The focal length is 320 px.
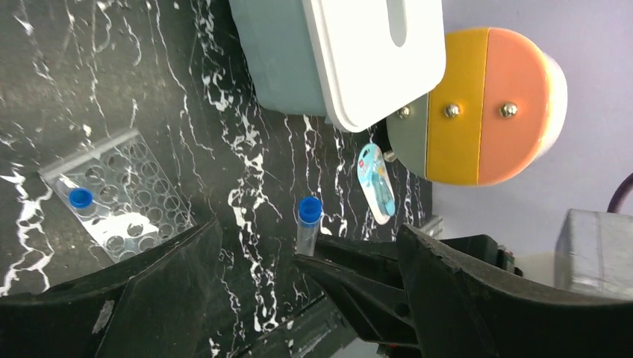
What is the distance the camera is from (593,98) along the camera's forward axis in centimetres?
56.2

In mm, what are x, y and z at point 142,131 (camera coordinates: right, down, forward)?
(-160, -48, 306)

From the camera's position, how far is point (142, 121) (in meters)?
0.305

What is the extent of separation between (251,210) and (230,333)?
158 mm

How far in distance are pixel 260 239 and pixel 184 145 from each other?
157mm

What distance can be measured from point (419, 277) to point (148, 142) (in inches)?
11.34

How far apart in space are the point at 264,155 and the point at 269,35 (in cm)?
14.8

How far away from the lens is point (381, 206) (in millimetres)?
615

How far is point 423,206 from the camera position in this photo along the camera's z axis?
29.66 inches

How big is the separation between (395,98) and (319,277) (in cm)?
20.3

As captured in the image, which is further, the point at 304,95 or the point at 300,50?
the point at 304,95

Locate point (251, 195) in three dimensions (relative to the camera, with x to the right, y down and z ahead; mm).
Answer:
(-74, 16, 405)

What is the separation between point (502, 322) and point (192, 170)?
12.99 inches

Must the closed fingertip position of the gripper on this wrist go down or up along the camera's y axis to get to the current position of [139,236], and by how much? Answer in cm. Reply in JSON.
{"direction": "down", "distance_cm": 3.5}

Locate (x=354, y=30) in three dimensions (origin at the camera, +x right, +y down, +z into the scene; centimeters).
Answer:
(3.6, -12.7, 26.9)

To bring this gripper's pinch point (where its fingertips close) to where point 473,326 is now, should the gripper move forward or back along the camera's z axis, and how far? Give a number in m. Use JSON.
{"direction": "back", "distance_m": 0.075}

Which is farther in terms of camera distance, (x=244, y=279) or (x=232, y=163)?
(x=244, y=279)

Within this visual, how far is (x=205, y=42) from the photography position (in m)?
0.339

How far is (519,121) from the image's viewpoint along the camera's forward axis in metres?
0.429

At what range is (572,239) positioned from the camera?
13.9cm

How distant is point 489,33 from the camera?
1.437ft

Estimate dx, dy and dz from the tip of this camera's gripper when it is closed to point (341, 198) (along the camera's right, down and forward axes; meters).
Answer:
(0.053, 0.010, 0.384)

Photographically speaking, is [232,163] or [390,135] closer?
[232,163]

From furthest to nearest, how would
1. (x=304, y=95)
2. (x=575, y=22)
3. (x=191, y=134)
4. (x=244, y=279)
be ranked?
(x=575, y=22) → (x=244, y=279) → (x=191, y=134) → (x=304, y=95)

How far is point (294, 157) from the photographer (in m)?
0.449

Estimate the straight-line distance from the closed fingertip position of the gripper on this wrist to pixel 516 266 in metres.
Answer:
0.128

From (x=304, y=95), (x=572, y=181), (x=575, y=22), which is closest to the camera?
(x=304, y=95)
